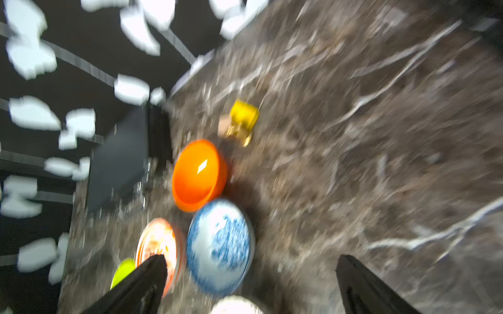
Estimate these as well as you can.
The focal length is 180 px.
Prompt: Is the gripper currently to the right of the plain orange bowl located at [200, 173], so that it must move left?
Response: Yep.

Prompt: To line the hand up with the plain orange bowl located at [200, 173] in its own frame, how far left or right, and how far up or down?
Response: Shift 9.8 cm left and 8.6 cm down.

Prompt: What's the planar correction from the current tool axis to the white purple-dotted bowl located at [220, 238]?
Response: You'd move 4.9 cm left and 15.3 cm down.

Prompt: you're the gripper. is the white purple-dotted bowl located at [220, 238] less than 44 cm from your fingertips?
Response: Yep.

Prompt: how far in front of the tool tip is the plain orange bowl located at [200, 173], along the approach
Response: Something like 23.4 cm.

